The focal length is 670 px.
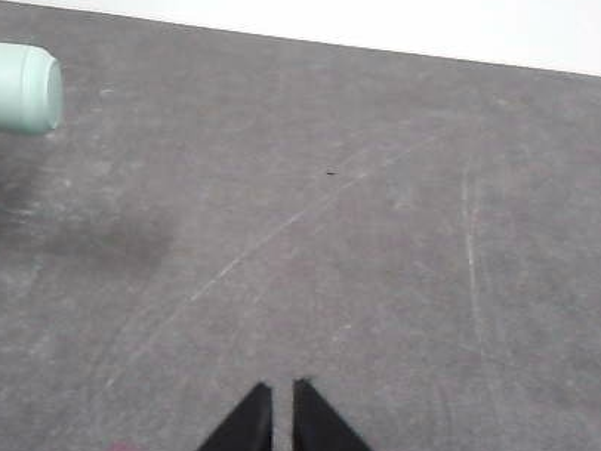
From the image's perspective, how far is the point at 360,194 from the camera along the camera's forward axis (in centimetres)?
44.1

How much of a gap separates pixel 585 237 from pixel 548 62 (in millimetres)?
358

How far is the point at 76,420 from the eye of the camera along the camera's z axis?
25.2 centimetres

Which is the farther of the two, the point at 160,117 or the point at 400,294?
the point at 160,117

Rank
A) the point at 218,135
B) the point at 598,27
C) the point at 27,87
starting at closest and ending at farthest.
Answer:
the point at 27,87, the point at 218,135, the point at 598,27

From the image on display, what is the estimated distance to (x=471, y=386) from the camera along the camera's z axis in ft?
0.996

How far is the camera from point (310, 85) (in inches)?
23.48

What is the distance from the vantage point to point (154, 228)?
1.213ft

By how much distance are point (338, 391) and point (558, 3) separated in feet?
1.871

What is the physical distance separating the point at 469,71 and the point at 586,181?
0.231 meters

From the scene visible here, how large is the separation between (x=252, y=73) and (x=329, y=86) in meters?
0.070

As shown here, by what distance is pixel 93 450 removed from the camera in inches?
9.55

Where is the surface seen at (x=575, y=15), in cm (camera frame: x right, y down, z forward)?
(28.4, -21.8, 71.2)

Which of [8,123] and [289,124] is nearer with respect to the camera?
[8,123]

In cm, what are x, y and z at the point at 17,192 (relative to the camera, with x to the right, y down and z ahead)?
(-16.1, -1.9, 37.7)

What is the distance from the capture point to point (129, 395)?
0.267m

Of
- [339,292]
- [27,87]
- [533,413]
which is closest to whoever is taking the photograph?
[27,87]

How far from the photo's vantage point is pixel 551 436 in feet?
0.937

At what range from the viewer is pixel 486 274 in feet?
1.257

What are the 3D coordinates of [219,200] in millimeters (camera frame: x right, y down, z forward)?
(-49, -15, 406)

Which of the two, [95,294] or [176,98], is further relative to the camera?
[176,98]

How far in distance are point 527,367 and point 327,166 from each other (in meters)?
0.203

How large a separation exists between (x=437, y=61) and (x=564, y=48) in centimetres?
13.8
